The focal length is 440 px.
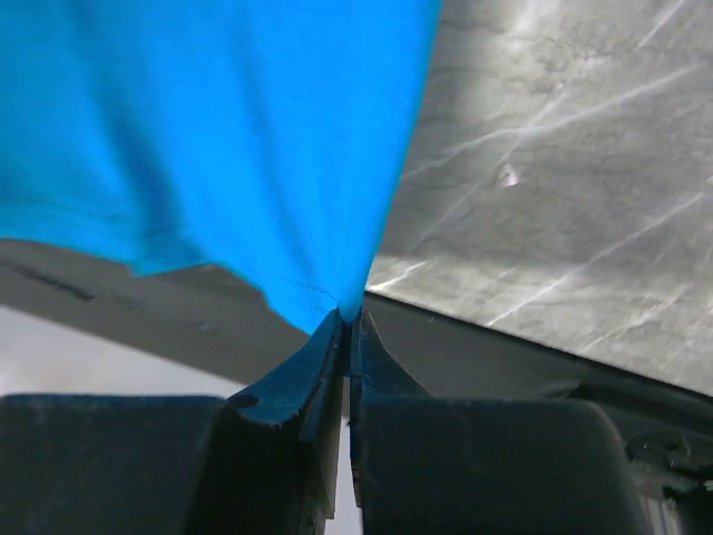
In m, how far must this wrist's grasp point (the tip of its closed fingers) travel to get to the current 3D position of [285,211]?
0.05

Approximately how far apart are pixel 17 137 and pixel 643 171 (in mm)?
227

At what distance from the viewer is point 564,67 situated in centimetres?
11.7

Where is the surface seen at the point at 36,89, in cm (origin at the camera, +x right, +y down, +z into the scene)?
(-12.0, -6.4, 15.8)

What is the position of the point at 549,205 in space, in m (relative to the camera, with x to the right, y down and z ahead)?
(0.062, -0.020, 0.146)

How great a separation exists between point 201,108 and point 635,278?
16.4 cm

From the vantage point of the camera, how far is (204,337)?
0.26 metres

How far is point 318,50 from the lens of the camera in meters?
0.13

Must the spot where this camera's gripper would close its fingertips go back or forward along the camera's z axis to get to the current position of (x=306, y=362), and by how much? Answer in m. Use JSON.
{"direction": "back", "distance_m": 0.053}

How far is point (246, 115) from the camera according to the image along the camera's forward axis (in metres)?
0.14

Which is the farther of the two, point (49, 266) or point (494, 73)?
point (49, 266)

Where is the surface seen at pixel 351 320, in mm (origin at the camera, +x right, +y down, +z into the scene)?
(-4, 17, 132)

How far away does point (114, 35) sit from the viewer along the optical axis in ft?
0.45

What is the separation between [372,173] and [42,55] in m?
0.12

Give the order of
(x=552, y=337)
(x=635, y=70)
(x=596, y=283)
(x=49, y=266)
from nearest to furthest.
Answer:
(x=635, y=70), (x=596, y=283), (x=552, y=337), (x=49, y=266)

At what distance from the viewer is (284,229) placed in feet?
0.55

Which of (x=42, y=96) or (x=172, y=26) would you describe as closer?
(x=172, y=26)

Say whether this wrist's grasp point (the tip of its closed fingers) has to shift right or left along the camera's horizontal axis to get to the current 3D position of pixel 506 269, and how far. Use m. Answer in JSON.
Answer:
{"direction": "right", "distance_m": 0.060}

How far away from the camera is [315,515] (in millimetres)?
76

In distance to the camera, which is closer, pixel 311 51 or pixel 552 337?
pixel 311 51

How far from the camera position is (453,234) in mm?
164

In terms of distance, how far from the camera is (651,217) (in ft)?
0.46

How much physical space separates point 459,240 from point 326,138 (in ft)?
0.20

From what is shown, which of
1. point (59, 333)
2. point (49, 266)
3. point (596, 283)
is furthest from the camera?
point (59, 333)

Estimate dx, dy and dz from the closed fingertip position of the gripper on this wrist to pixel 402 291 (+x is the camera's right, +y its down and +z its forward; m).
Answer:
(0.022, -0.007, 0.043)

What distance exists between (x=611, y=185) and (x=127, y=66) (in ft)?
0.53

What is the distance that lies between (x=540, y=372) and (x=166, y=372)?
24.4cm
